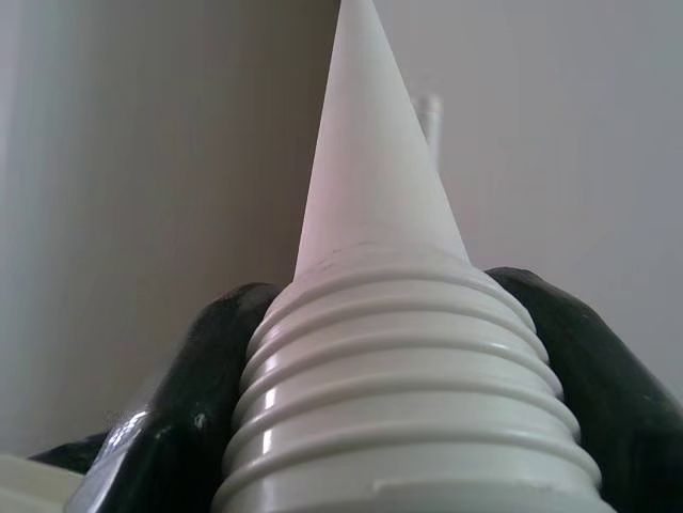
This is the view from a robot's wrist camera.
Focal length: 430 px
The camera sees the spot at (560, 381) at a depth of 2.5 in.
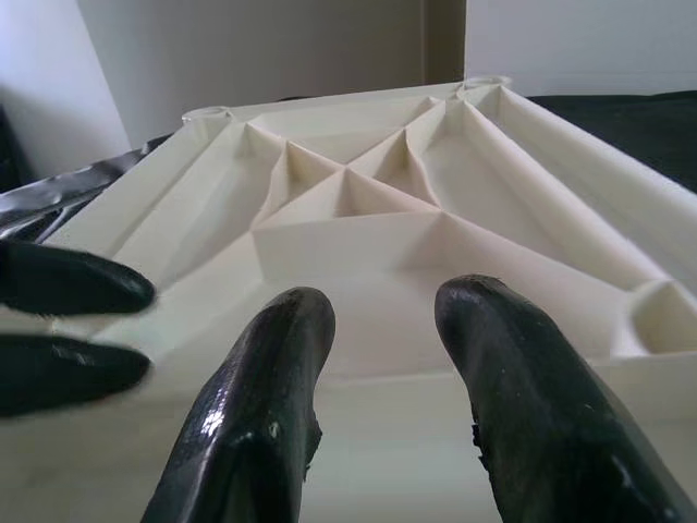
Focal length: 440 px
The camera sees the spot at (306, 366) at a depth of 2.9 in.
